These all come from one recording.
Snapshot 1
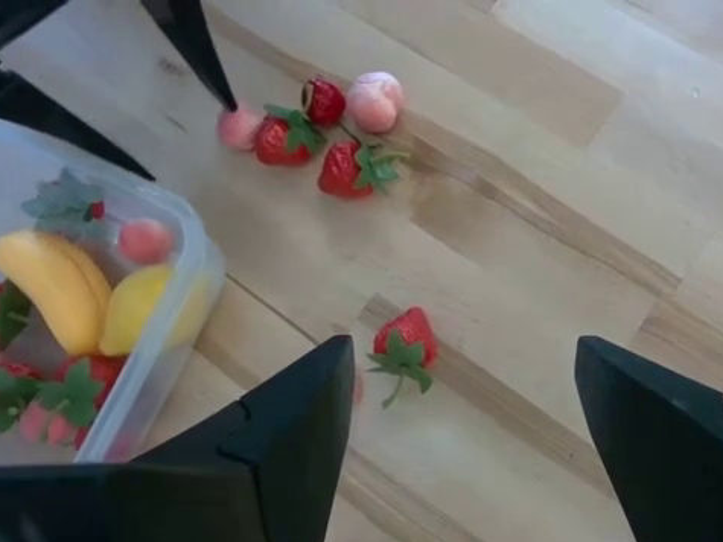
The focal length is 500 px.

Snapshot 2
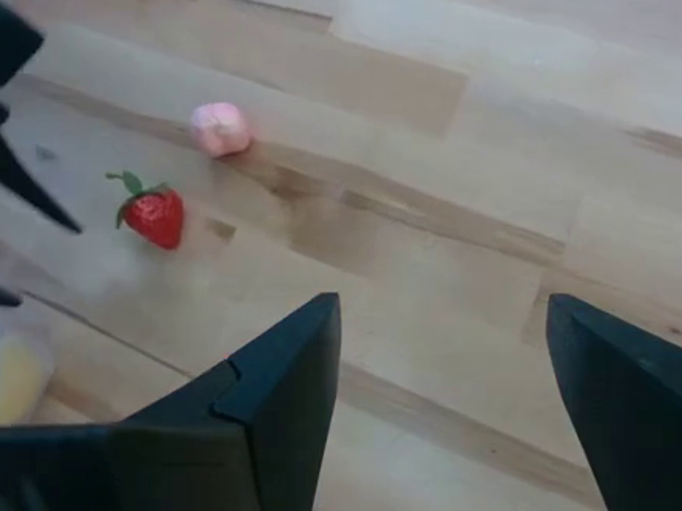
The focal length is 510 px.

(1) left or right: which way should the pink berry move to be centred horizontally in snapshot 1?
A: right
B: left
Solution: A
